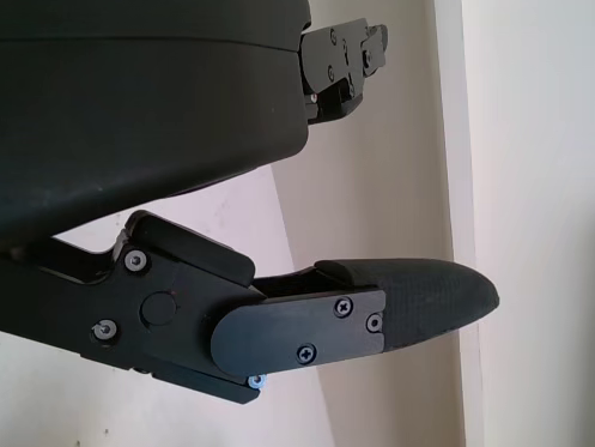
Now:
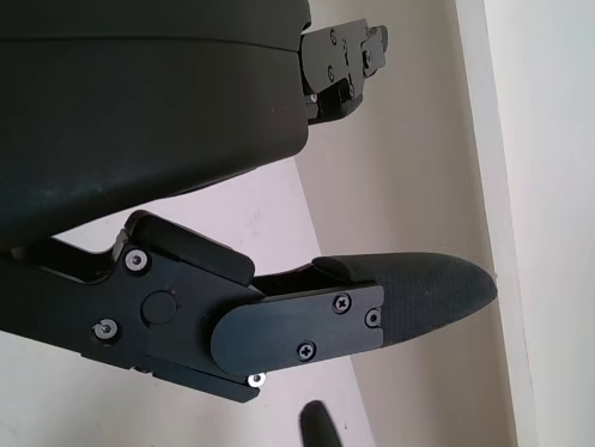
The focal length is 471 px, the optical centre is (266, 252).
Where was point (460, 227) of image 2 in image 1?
[422, 229]
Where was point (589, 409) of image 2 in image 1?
[528, 407]
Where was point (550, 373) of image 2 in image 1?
[495, 372]
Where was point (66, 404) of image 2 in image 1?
[21, 390]
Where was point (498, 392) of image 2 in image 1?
[447, 387]
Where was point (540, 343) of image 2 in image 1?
[489, 344]
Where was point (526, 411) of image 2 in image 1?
[470, 407]
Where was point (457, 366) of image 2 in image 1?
[411, 361]
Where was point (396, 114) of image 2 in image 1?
[369, 116]
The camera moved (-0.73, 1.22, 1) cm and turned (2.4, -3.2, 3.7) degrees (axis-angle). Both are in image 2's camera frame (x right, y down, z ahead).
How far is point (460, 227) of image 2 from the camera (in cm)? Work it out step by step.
Match in image 1: (422, 229)
Lens distortion: small
Corrected for the turn = (422, 229) rotated by (-2.4, 3.2, -3.7) degrees = (450, 237)
Disparity in x = 450 - 460 = -10 px
Pixels from centre = 450 - 266 = 184 px
Depth = (focal length * move right - pixels from centre * move ahead) / disparity = (471 * (-0.73) - 184 * 1) / (-10) = (-343.83 - 184) / (-10) = -527.83 / (-10) = 52.8 cm
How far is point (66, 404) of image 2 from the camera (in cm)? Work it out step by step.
Match in image 1: (21, 390)
Lens distortion: small
Corrected for the turn = (21, 390) rotated by (-2.4, 3.2, -3.7) degrees = (60, 422)
Disparity in y = 422 - 404 = 18 px
Pixels from centre = 422 - 252 = 170 px
Depth = (focal length * move down - pixels from centre * move ahead) / disparity = (471 * 1.22 - 170 * 1) / 18 = (574.62 - 170) / 18 = 404.62 / 18 = 22.5 cm
